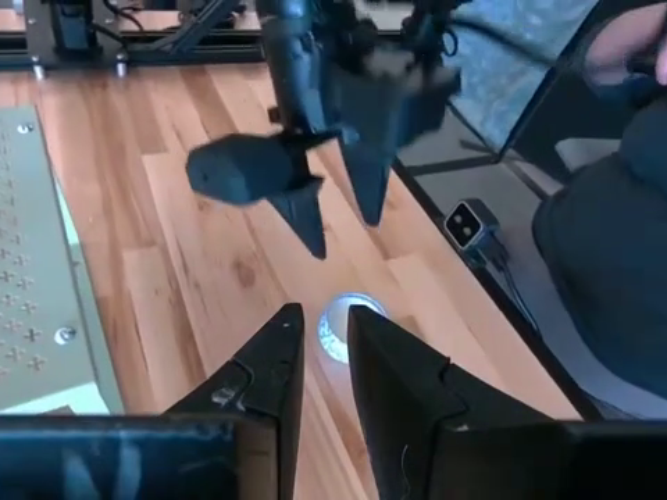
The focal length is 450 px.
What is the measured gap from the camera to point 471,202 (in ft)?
1.711

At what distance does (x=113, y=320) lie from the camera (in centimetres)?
38.0

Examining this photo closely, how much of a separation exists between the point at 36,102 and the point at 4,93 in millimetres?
44

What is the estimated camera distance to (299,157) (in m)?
0.268

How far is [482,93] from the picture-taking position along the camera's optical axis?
250.3cm

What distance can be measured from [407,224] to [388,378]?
0.486m

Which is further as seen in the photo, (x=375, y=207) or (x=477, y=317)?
(x=477, y=317)

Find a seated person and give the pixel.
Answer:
(651,224)

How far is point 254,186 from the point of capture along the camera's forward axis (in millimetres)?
241

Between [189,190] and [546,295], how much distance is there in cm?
41.7

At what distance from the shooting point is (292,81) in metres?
0.262

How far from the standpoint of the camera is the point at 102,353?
358 mm

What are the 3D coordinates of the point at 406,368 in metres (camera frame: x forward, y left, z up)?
(0.073, -0.012, -0.019)

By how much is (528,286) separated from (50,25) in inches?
28.99

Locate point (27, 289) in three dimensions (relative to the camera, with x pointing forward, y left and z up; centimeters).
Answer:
(21.9, 15.9, -2.1)

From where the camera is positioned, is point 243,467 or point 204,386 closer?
point 243,467

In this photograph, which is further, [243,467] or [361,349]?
[361,349]

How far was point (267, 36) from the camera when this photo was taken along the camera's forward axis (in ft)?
0.844
